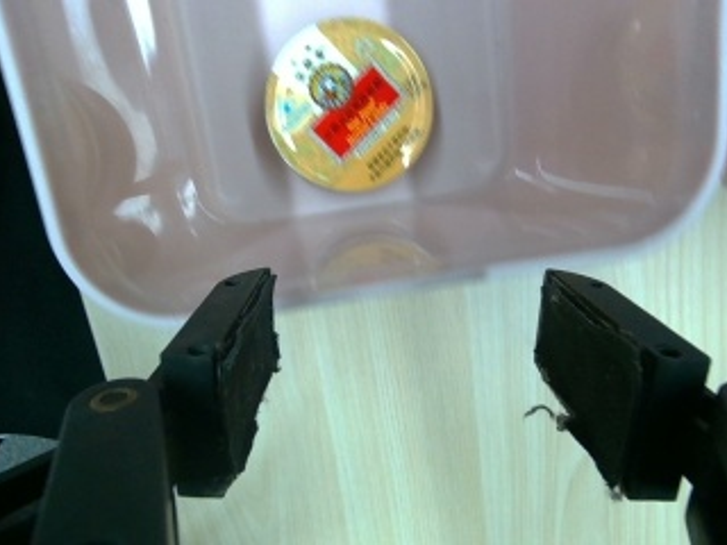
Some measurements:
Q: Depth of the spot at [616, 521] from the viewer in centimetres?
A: around 29.8 centimetres
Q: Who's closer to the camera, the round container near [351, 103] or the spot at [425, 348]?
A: the round container near [351, 103]
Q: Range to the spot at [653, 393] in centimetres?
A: around 6.9 centimetres
